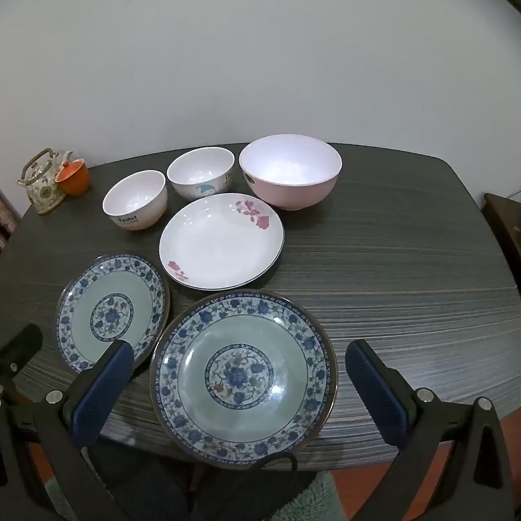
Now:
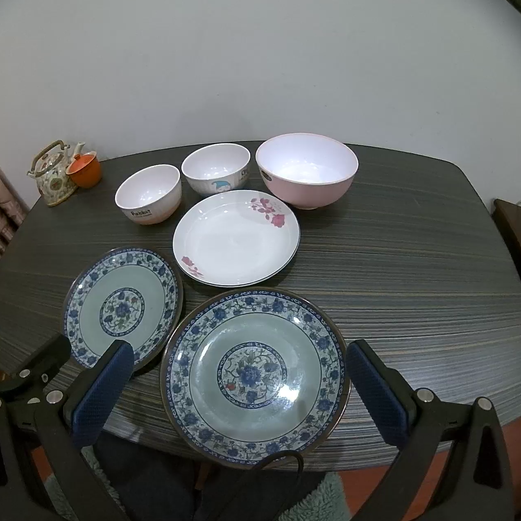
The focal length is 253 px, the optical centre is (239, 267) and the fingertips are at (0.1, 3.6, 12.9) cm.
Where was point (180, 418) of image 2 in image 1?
[170, 420]
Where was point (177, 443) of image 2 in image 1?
[167, 445]
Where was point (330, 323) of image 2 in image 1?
[315, 324]
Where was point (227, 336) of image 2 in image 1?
[213, 338]
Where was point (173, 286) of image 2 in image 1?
[160, 291]
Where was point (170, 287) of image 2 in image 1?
[157, 291]
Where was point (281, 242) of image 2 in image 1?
[265, 244]
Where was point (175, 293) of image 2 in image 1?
[162, 297]
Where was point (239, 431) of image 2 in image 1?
[228, 432]
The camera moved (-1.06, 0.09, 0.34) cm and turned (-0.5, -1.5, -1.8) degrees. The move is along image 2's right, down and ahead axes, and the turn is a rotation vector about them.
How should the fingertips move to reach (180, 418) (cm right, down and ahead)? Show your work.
Same point in image 1: (170, 420)
Lens distortion: too large to triangulate
Depth ≈ 21.3 cm
Right of the camera ≈ -5.8 cm
Down from the camera ≈ 15.0 cm
Offset = (right, down, depth) − fingertips = (-5.8, 15.0, 21.3) − (0.1, 3.6, 12.9) = (-5.9, 11.4, 8.4) cm
Between the fingers? no
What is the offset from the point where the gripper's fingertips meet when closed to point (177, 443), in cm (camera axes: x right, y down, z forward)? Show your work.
Same point in image 1: (167, 445)
Lens distortion: too large to triangulate
Depth ≈ 21.3 cm
Right of the camera ≈ -6.5 cm
Down from the camera ≈ 18.7 cm
Offset = (right, down, depth) − fingertips = (-6.5, 18.7, 21.3) − (0.1, 3.6, 12.9) = (-6.6, 15.1, 8.4) cm
Between the fingers? no
